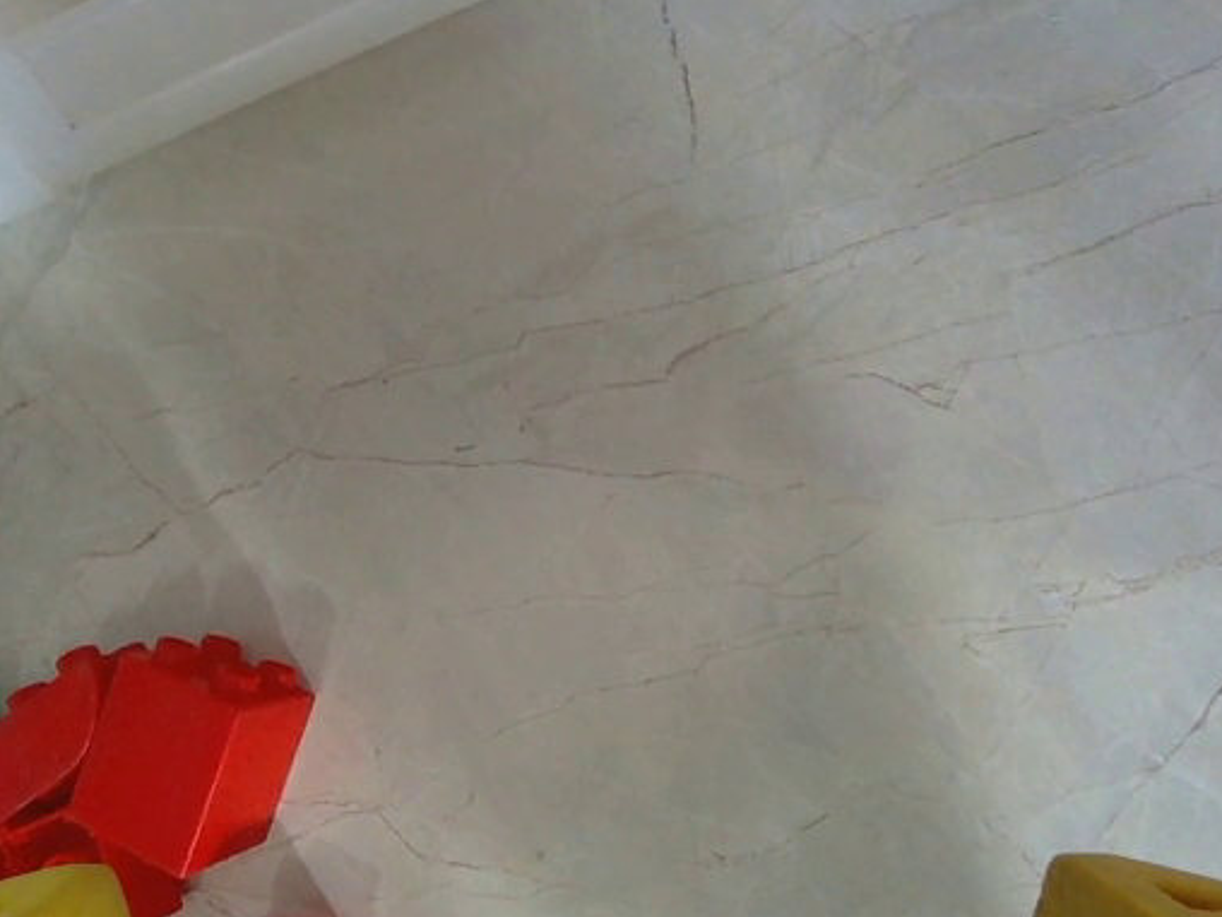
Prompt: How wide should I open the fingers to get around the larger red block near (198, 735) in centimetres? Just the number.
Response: 4.2

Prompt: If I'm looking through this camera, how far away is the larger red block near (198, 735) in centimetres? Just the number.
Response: 19.4

